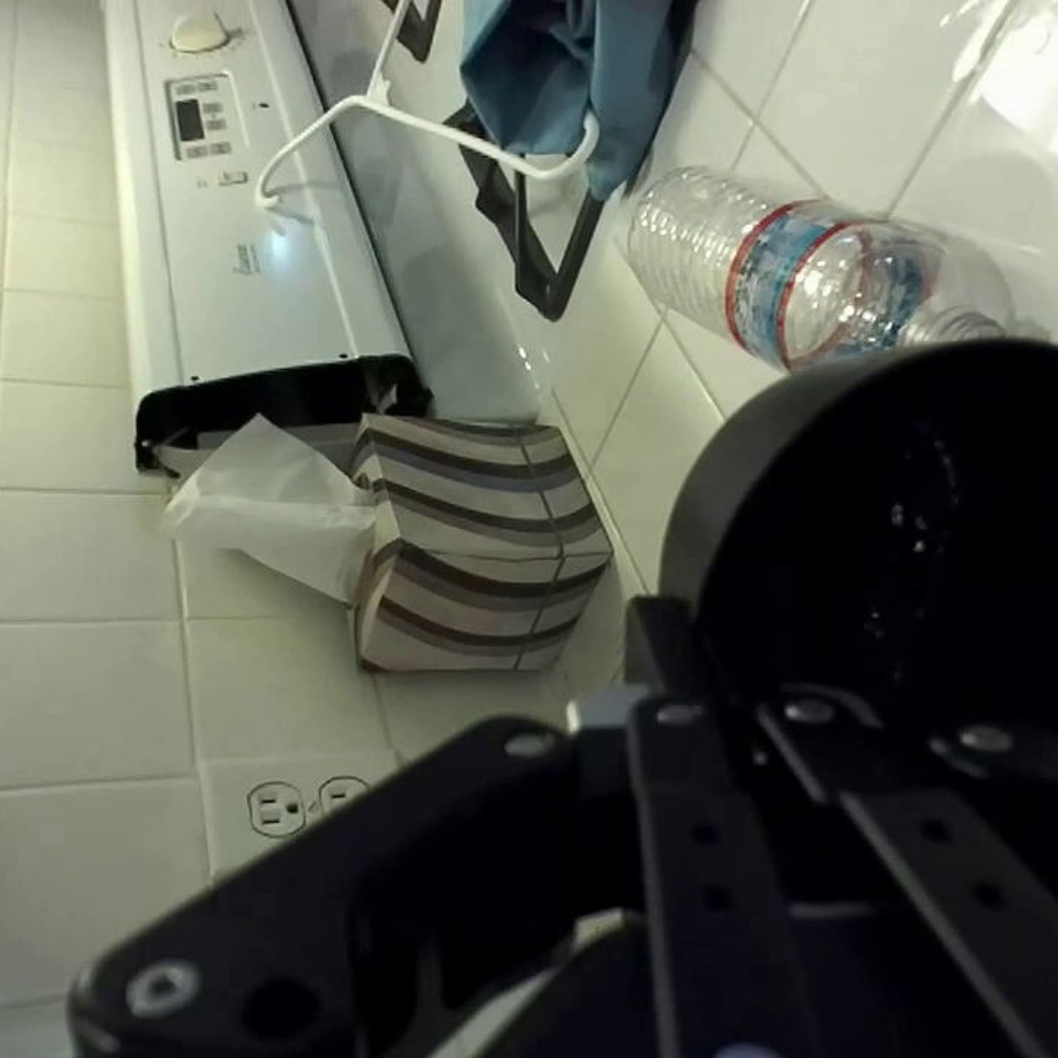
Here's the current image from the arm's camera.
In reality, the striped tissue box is 13.5 centimeters wide.
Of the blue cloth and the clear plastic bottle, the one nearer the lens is the clear plastic bottle.
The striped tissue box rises 13.3 centimeters from the counter.
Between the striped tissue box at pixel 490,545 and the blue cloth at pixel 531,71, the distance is 26.2 centimeters.
